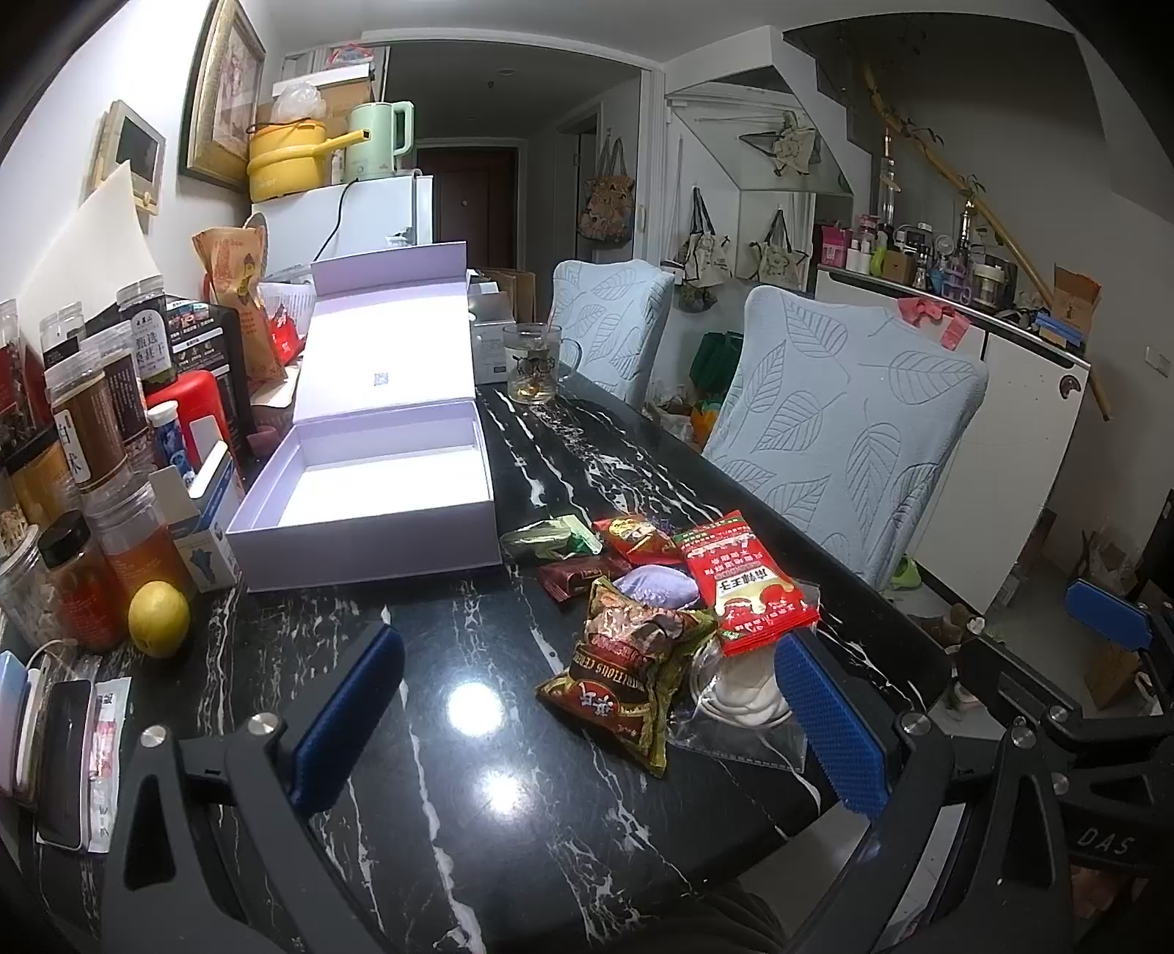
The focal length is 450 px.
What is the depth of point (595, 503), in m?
0.423
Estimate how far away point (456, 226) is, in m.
3.285
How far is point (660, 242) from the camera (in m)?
1.915
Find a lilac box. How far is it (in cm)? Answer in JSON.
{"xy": [376, 485], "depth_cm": 42.8}
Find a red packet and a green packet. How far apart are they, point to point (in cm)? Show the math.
Red packet: at (633, 534), depth ≈ 33.1 cm
Green packet: at (556, 538), depth ≈ 34.1 cm
Gap across the image ≈ 5.8 cm
Depth gap = 34.1 - 33.1 = 1.0 cm
Straight-line distance = √(gap across the image² + depth gap²) = √(5.8² + 1.0²) = 5.9 cm
